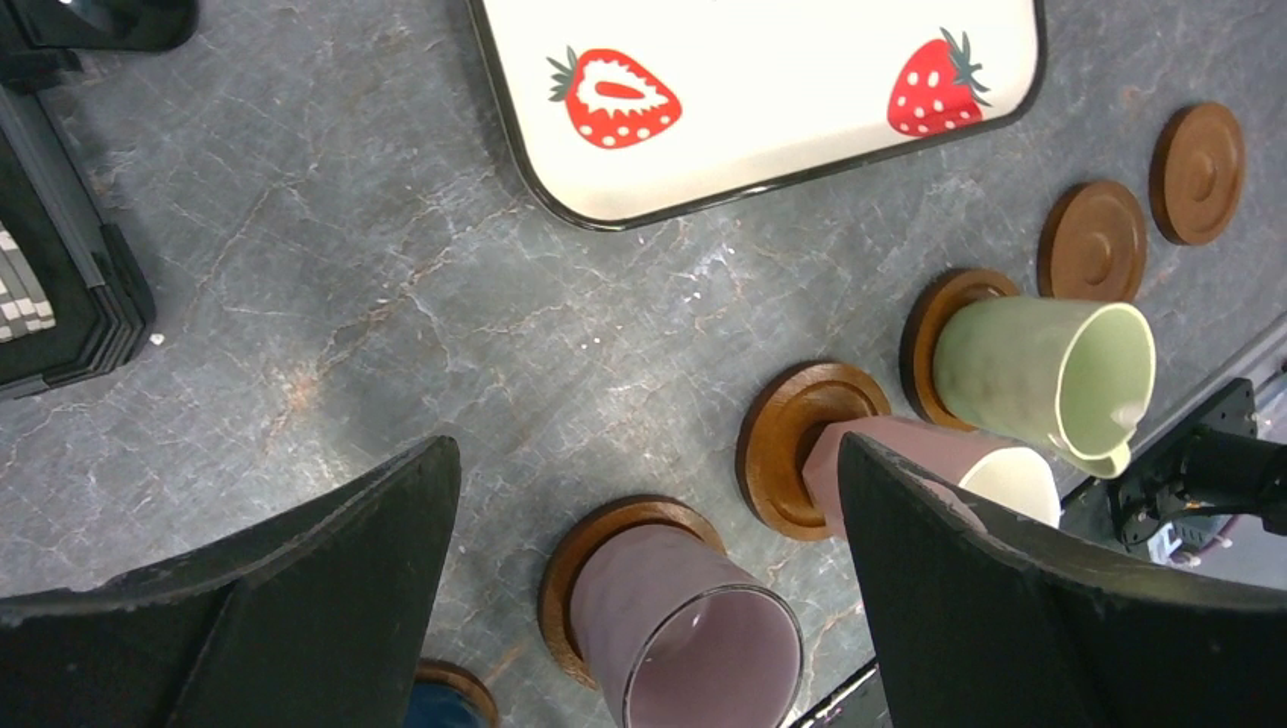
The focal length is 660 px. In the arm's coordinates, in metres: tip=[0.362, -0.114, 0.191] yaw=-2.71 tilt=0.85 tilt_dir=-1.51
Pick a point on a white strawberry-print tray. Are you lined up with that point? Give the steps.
White strawberry-print tray: at (685, 105)
Going straight down, the gripper lands at: (502, 368)
Error right in the picture ≈ 0.093 m
Error up in the picture ≈ 0.130 m
Picture right, in the arm's axes = (cos(yaw), sin(yaw)) = (cos(-2.71), sin(-2.71)) = (-0.908, -0.418)
Picture up, in the arm's axes = (-sin(yaw), cos(yaw)) = (0.418, -0.908)
Move = error right · picture right + error up · picture up = 0.093 · (-0.908, -0.418) + 0.130 · (0.418, -0.908) = (-0.030, -0.157) m
New position = tip + move = (0.362, -0.114) + (-0.030, -0.157) = (0.332, -0.271) m
Distance to move = √((-0.030)² + (-0.157)²) = 0.160 m
Lined up (within 0.02 m)? 0.160 ≥ 0.02, so no
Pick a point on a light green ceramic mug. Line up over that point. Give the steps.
Light green ceramic mug: at (1043, 360)
Going straight down, the gripper lands at: (502, 368)
Error right in the picture ≈ 0.269 m
Error up in the picture ≈ 0.001 m
Picture right, in the arm's axes = (cos(yaw), sin(yaw)) = (cos(-2.71), sin(-2.71)) = (-0.908, -0.418)
Picture up, in the arm's axes = (-sin(yaw), cos(yaw)) = (0.418, -0.908)
Move = error right · picture right + error up · picture up = 0.269 · (-0.908, -0.418) + 0.001 · (0.418, -0.908) = (-0.244, -0.113) m
New position = tip + move = (0.362, -0.114) + (-0.244, -0.113) = (0.118, -0.227) m
Distance to move = √((-0.244)² + (-0.113)²) = 0.269 m
Lined up before moving (within 0.02 m)? 0.269 ≥ 0.02, so no
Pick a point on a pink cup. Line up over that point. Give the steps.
Pink cup: at (708, 674)
Going straight down, the gripper lands at: (502, 368)
Error right in the picture ≈ 0.092 m
Error up in the picture ≈ -0.157 m
Picture right, in the arm's axes = (cos(yaw), sin(yaw)) = (cos(-2.71), sin(-2.71)) = (-0.908, -0.418)
Picture up, in the arm's axes = (-sin(yaw), cos(yaw)) = (0.418, -0.908)
Move = error right · picture right + error up · picture up = 0.092 · (-0.908, -0.418) + (-0.157) · (0.418, -0.908) = (-0.149, 0.104) m
New position = tip + move = (0.362, -0.114) + (-0.149, 0.104) = (0.213, -0.010) m
Distance to move = √((-0.149)² + 0.104²) = 0.182 m
Lined up before moving (within 0.02 m)? 0.182 ≥ 0.02, so no
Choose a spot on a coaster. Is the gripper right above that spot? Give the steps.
Coaster: at (824, 393)
Going straight down, the gripper lands at: (502, 368)
Error right in the picture ≈ 0.186 m
Error up in the picture ≈ -0.023 m
Picture right, in the arm's axes = (cos(yaw), sin(yaw)) = (cos(-2.71), sin(-2.71)) = (-0.908, -0.418)
Picture up, in the arm's axes = (-sin(yaw), cos(yaw)) = (0.418, -0.908)
Move = error right · picture right + error up · picture up = 0.186 · (-0.908, -0.418) + (-0.023) · (0.418, -0.908) = (-0.179, -0.057) m
New position = tip + move = (0.362, -0.114) + (-0.179, -0.057) = (0.183, -0.171) m
Distance to move = √((-0.179)² + (-0.057)²) = 0.188 m
Lined up (within 0.02 m)? 0.188 ≥ 0.02, so no
